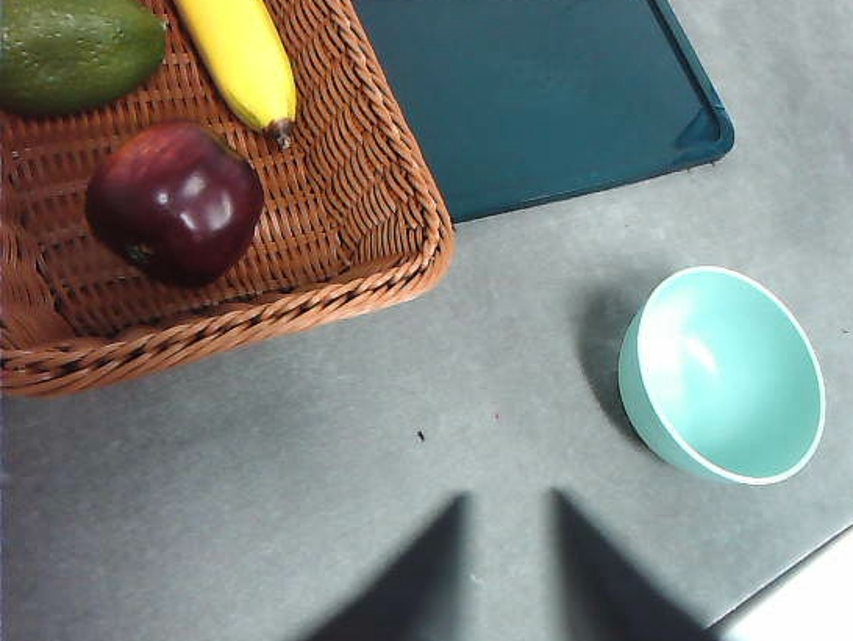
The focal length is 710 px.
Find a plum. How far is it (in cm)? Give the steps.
Location: (177, 202)
Endpoints: (131, 263), (222, 142)
Size in the image = sqrt((222 - 131)^2 + (263 - 142)^2) = 151 px
True size ≈ 6.1 cm
Depth = focal length * true size / size in the image = 710 * 6.1 / 151 = 28.7 cm
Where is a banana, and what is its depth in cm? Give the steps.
Location: (236, 35)
Endpoints: (204, 63), (277, 31)
Size in the image = sqrt((277 - 204)^2 + (63 - 31)^2) = 80 px
True size ≈ 3.7 cm
Depth = focal length * true size / size in the image = 710 * 3.7 / 80 = 32.8 cm
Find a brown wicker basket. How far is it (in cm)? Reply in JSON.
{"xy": [363, 230], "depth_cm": 35.1}
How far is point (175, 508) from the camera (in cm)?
29.8
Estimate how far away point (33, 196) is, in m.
0.306
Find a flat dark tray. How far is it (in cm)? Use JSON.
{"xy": [531, 91], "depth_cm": 45.8}
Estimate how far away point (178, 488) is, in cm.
30.1
